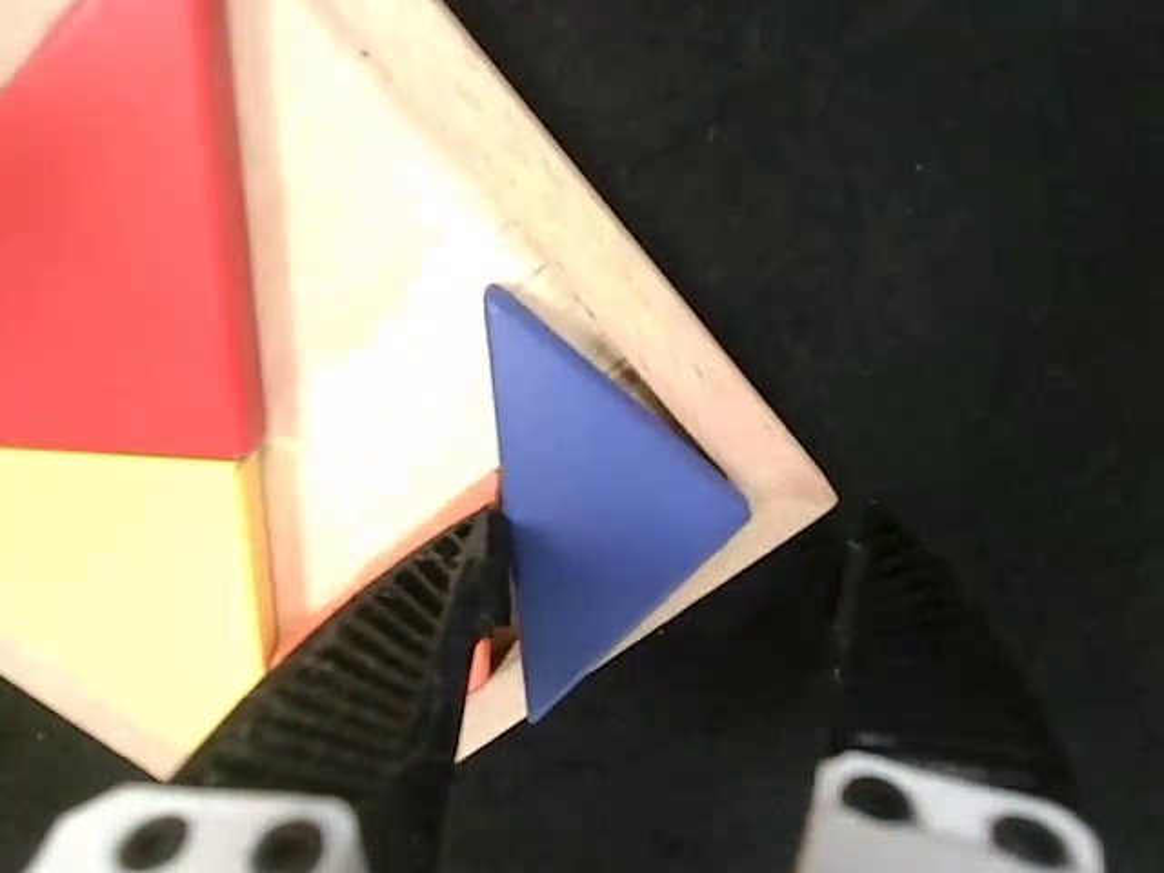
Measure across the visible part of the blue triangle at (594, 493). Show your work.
Real size ≈ 3.3 cm
Opposite edges: (502, 505), (722, 477)
Size in pixels = √((722 − 502)² + (505 − 477)²) = 222 px
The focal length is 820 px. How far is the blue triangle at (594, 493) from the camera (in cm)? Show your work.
Depth = focal length × real size ÷ size in pixels = 820 × 3.3 ÷ 222 = 12.2 cm
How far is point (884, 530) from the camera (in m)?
0.119
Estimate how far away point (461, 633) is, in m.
0.105
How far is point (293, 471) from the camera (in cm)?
12.8
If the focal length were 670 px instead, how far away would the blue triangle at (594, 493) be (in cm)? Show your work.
Depth = focal length × real size ÷ size in pixels = 670 × 3.3 ÷ 222 = 10.0 cm
